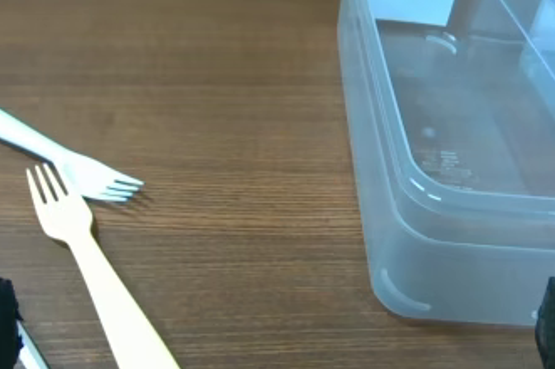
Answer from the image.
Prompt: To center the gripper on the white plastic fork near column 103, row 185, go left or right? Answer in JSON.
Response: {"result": "left"}

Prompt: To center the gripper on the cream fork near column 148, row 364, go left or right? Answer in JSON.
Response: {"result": "left"}

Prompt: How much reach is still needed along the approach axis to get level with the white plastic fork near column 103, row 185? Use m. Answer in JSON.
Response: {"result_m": 0.197}

